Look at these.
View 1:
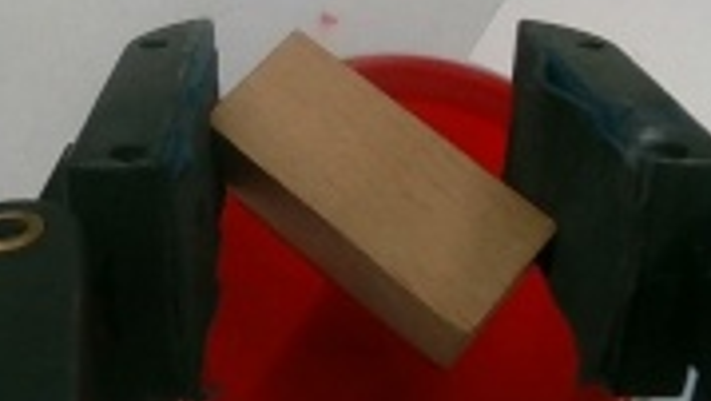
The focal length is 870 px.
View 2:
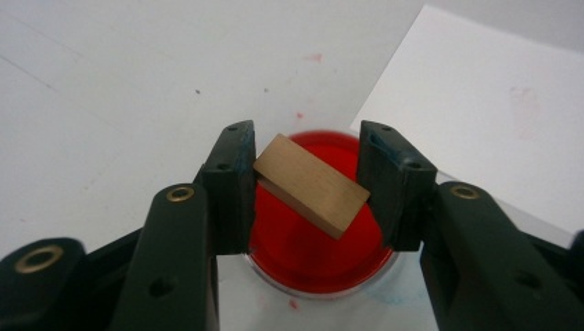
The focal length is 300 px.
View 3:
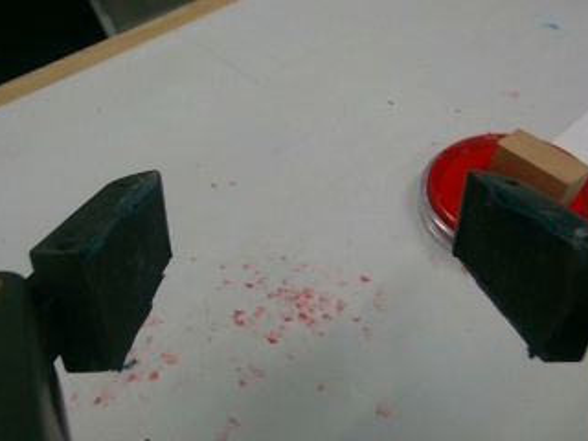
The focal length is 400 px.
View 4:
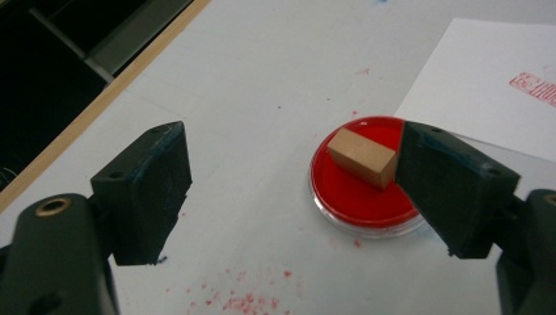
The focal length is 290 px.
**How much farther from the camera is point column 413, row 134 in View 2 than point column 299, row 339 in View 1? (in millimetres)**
33 mm

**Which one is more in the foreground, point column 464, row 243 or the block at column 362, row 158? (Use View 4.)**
point column 464, row 243

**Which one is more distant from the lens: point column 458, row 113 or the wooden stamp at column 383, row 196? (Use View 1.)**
point column 458, row 113

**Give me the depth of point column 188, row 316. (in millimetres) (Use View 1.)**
78 mm

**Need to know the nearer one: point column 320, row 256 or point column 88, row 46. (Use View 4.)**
point column 320, row 256

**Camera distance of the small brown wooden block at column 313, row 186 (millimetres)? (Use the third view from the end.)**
86 mm

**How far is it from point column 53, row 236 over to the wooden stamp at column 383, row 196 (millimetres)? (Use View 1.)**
33 mm

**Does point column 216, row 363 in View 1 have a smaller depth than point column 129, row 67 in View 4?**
yes

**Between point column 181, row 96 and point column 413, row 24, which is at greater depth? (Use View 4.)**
point column 181, row 96

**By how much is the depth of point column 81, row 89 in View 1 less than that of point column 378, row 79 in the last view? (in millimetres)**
65 mm

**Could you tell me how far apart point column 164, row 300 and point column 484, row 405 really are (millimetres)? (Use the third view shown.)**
143 mm

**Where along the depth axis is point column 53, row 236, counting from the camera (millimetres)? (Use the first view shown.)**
72 mm

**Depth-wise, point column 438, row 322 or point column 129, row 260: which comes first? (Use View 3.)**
point column 129, row 260

